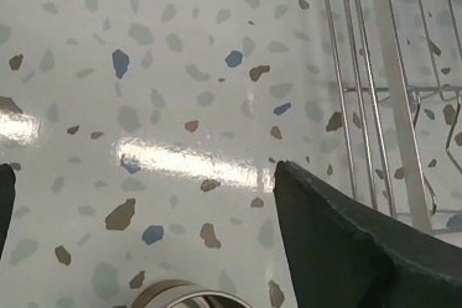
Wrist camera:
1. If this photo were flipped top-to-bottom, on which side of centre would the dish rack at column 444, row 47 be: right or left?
Right.
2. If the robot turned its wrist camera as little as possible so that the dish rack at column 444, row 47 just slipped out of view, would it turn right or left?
Left.
